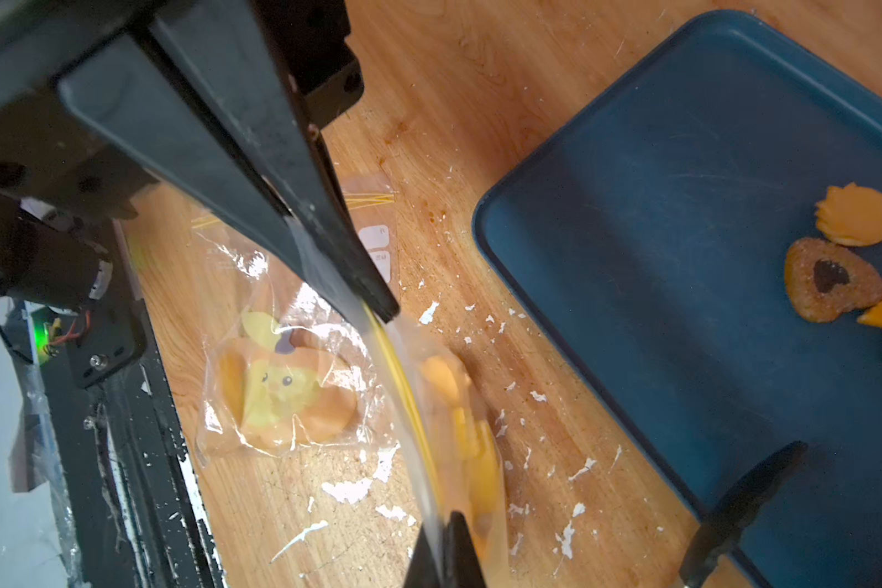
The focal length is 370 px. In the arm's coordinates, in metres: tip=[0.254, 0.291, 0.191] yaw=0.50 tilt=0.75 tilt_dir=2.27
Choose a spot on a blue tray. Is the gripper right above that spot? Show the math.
Blue tray: at (638, 229)
Spot straight below the gripper: (490, 470)
Error right in the image ≈ 0.113 m
Error up in the image ≈ 0.161 m
Image right, in the arm's axes = (cos(yaw), sin(yaw)) = (cos(0.50), sin(0.50)) = (0.878, 0.479)
Image up, in the arm's axes = (-sin(yaw), cos(yaw)) = (-0.479, 0.878)
Move = error right · image right + error up · image up = 0.113 · (0.878, 0.479) + 0.161 · (-0.479, 0.878) = (0.022, 0.195) m
Target = tip + move = (0.254, 0.291) + (0.022, 0.195) = (0.276, 0.486) m
Length of the move = √(0.022² + 0.195²) = 0.196 m
Lined up (within 0.02 m)? 0.196 ≥ 0.02, so no
